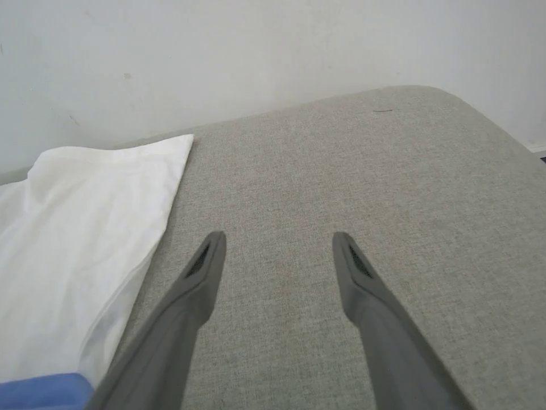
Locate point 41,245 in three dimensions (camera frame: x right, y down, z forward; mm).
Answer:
(-194, 34, 234)

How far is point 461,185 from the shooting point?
21.9 centimetres

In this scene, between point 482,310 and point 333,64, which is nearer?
point 482,310

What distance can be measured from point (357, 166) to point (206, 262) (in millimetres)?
194

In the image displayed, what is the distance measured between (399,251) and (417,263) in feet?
0.04

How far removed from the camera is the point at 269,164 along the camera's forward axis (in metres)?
0.27

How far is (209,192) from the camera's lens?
0.25m

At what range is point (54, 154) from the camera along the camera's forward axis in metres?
0.30

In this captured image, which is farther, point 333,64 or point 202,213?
point 333,64

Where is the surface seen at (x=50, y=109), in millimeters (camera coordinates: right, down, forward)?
(-369, -158, 459)

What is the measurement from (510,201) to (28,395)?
33.5 centimetres

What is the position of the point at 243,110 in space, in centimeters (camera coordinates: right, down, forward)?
(-5.2, -16.6, 49.3)

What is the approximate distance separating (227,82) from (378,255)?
38.7 cm

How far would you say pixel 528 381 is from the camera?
124 millimetres

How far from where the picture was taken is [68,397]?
147 mm

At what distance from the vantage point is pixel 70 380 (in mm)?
152

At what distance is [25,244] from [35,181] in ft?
0.25

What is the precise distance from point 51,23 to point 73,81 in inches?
3.22

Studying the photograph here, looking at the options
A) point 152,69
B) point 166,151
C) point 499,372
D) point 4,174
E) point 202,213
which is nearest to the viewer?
point 499,372

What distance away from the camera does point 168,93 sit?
45.9cm

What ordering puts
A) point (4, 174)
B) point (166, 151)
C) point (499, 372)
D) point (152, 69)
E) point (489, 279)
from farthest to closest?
point (4, 174), point (152, 69), point (166, 151), point (489, 279), point (499, 372)

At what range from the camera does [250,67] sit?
0.44m

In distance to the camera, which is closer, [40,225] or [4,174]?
[40,225]
